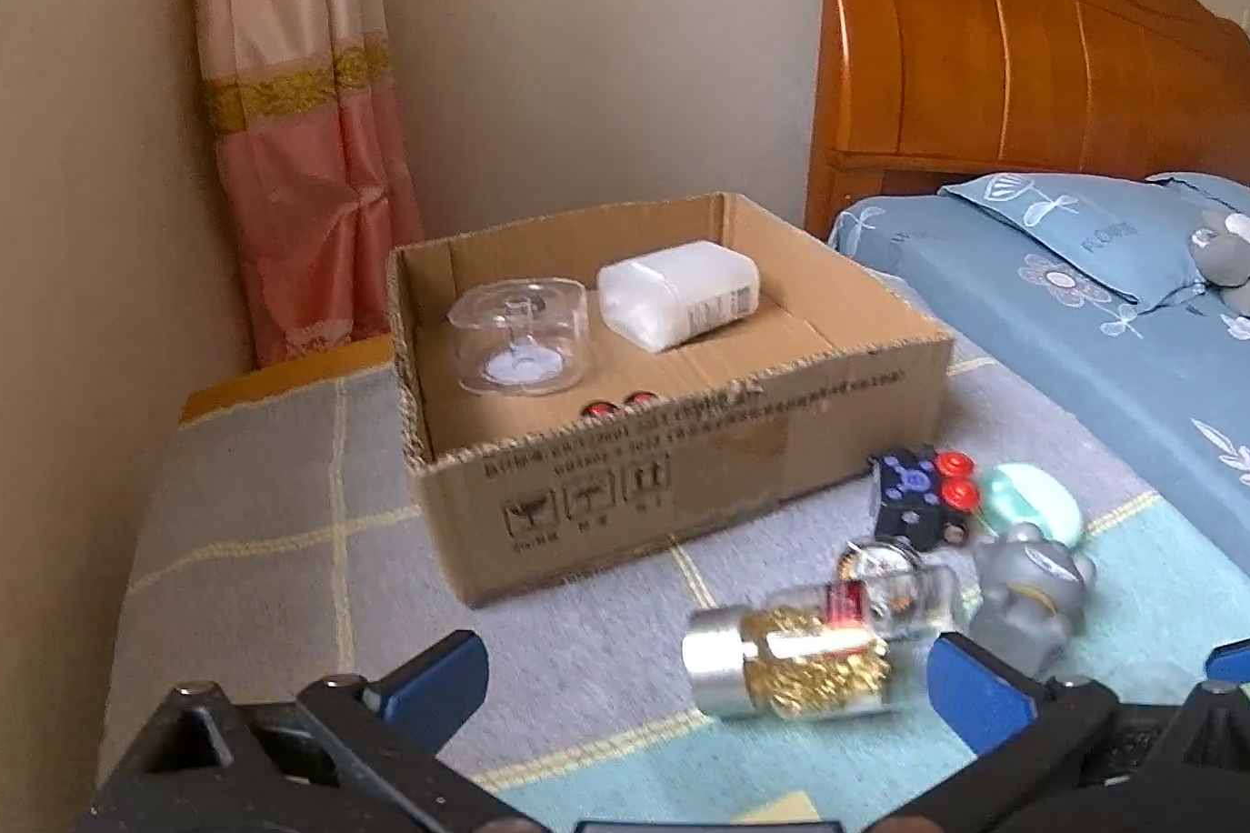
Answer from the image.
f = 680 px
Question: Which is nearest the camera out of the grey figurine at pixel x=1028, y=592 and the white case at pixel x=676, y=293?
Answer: the grey figurine

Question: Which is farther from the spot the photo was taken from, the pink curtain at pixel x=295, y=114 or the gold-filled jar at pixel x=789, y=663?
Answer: the pink curtain

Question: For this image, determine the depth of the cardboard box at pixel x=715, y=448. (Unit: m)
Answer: 0.281 meters

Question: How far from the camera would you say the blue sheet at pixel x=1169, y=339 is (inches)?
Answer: 29.5 inches

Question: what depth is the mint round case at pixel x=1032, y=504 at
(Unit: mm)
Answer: 303 millimeters

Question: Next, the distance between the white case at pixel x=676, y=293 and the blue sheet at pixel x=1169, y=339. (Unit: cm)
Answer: 74.3 centimeters

